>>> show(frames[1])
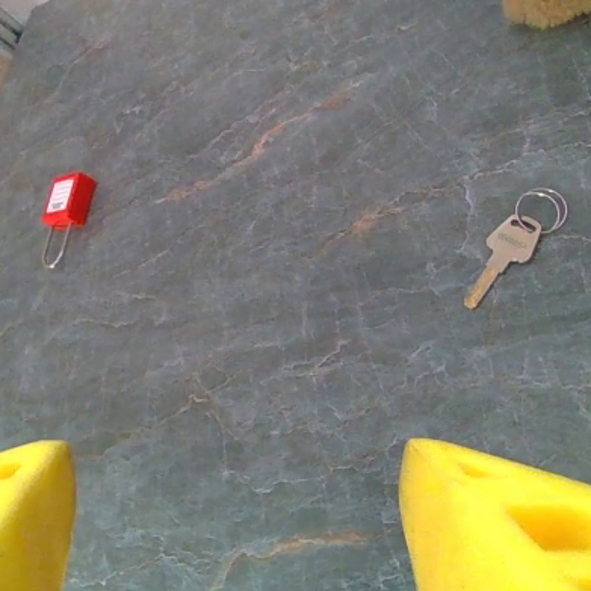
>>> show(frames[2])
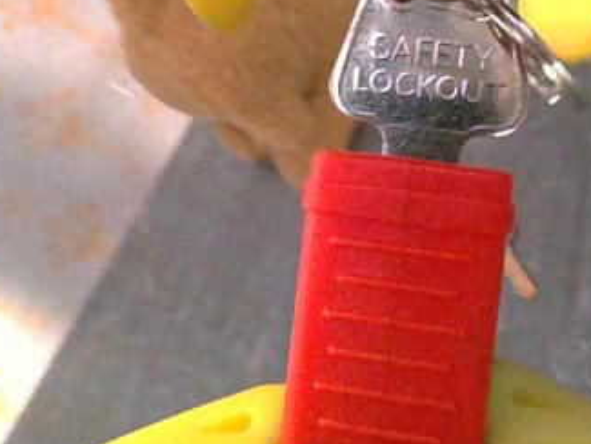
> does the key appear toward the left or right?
Right.
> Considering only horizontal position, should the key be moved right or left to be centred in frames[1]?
Left.
